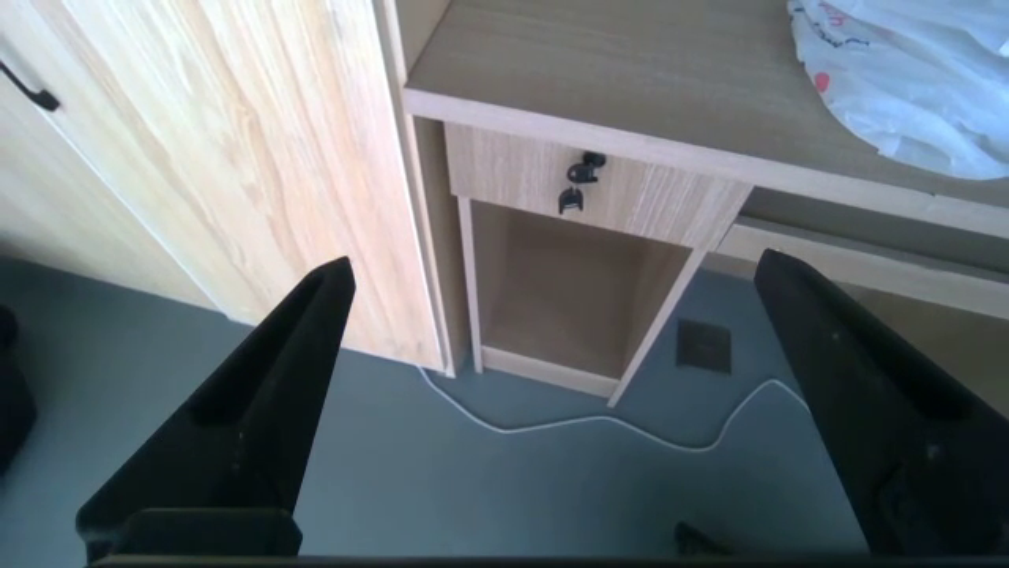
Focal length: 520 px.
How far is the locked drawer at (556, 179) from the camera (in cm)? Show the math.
Actual span ≈ 28.6 cm
Edges: (448, 155), (733, 219)
Apparent span = √((733 − 448)² + (219 − 155)²) = 292 px
Depth = focal length × actual span / apparent span = 520 × 28.6 / 292 = 50.9 cm
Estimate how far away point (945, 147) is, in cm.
39.5
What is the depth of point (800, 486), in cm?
99.7
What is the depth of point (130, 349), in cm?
108.8
